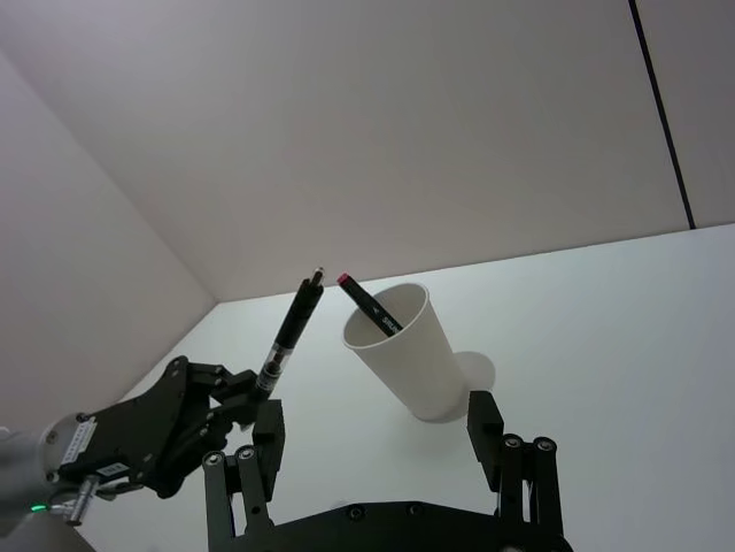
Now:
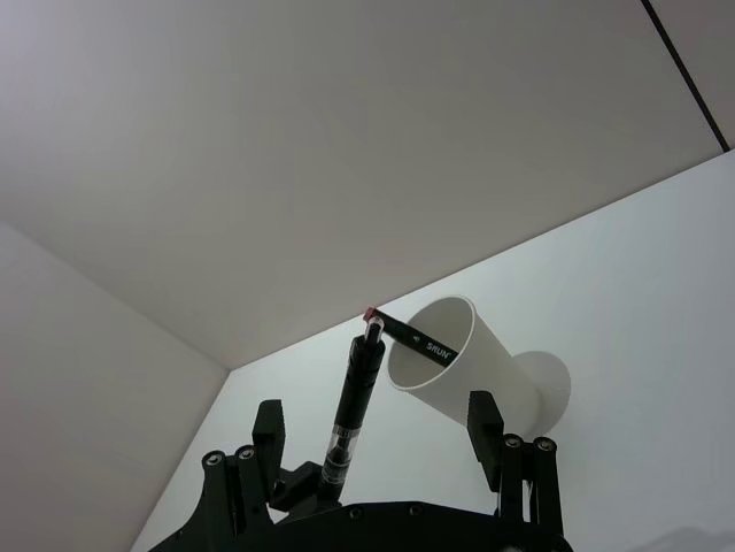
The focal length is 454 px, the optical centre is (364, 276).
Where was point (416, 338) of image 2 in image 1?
[375, 310]
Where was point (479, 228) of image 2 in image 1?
[468, 235]
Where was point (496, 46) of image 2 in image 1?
[519, 80]
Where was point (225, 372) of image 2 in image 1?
[213, 302]
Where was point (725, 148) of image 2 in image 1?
[691, 226]
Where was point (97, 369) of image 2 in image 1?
[99, 266]
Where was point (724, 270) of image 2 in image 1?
[646, 326]
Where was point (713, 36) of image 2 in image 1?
[700, 126]
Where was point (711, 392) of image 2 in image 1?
[594, 418]
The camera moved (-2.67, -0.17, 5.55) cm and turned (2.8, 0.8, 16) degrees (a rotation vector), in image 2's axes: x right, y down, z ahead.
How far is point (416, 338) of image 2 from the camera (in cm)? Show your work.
Same point in image 1: (375, 310)
Lens distortion: small
With the camera's turn undone = (375, 310) rotated by (-2.8, -0.8, -16) degrees = (381, 329)
Shift in x = 381 - 416 = -35 px
Pixels from centre = 381 - 364 = 17 px
Depth = (focal length · move right - pixels from centre · move ahead) / shift = (454 · (-2.67) - 17 · 5.55) / (-35) = (-1212.18 - 94.35) / (-35) = -1306.53 / (-35) = 37.3 cm
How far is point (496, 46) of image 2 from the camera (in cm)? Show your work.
Same point in image 1: (519, 80)
Lens distortion: small
With the camera's turn undone = (519, 80) rotated by (-2.8, -0.8, -16) degrees = (453, 73)
Shift in x = 453 - 496 = -43 px
Pixels from centre = 453 - 364 = 89 px
Depth = (focal length · move right - pixels from centre · move ahead) / shift = (454 · (-2.67) - 89 · 5.55) / (-43) = (-1212.18 - 493.95) / (-43) = -1706.13 / (-43) = 39.7 cm
